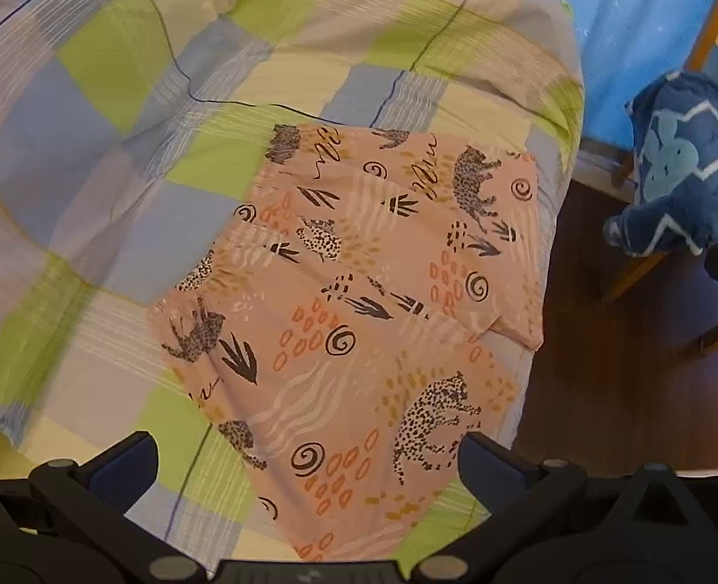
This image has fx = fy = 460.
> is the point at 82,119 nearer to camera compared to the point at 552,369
Yes
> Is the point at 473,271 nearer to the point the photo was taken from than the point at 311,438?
No
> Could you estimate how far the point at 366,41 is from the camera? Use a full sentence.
In camera coordinates, the point at 366,41 has a depth of 65.5 centimeters.
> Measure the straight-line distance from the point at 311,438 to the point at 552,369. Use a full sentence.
The distance of the point at 311,438 from the point at 552,369 is about 68.1 centimeters.
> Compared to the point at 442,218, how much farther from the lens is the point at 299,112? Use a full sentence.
The camera's distance to the point at 299,112 is greater than its distance to the point at 442,218 by 8.2 centimeters.
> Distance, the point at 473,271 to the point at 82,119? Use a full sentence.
A string stretched from the point at 473,271 to the point at 82,119 would measure 46.8 centimeters.
